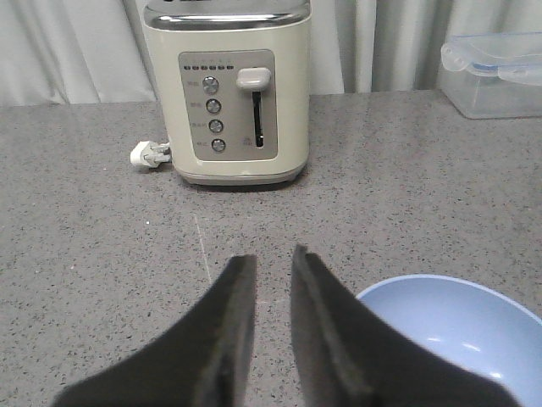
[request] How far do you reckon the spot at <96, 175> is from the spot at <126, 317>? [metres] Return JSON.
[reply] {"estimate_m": 0.219}
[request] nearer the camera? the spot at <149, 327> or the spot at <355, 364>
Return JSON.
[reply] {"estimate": "spot at <355, 364>"}
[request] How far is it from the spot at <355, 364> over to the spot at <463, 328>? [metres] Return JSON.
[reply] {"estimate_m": 0.247}
